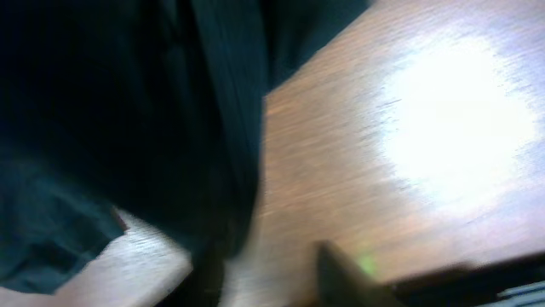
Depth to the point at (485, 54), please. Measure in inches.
Approx. 5.8 in.
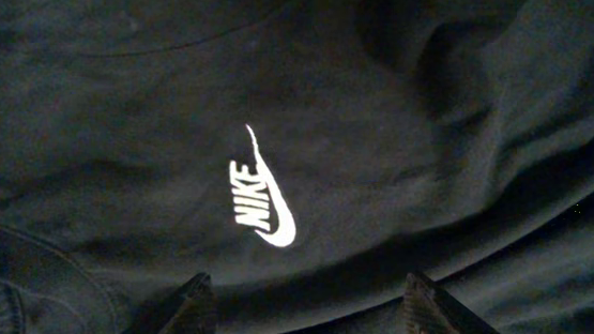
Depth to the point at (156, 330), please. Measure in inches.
Approx. 2.5 in.
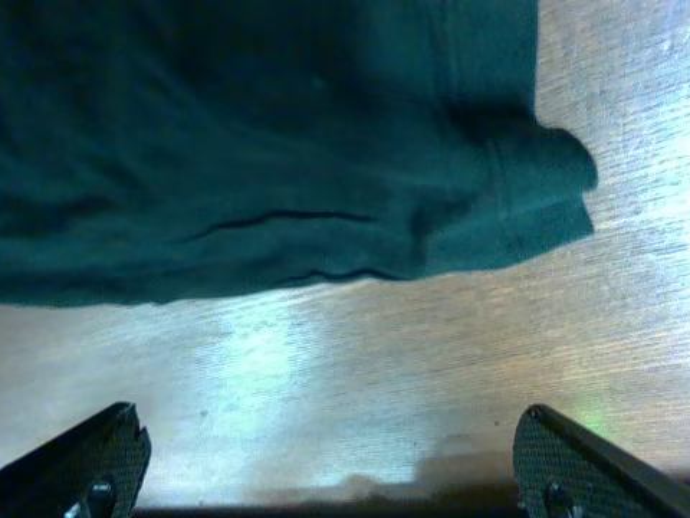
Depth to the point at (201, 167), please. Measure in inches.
Approx. 6.6 in.
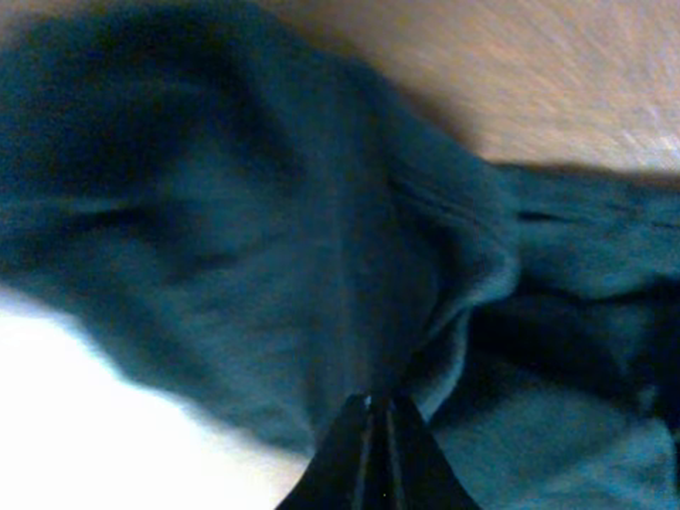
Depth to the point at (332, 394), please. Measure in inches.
Approx. 6.6 in.
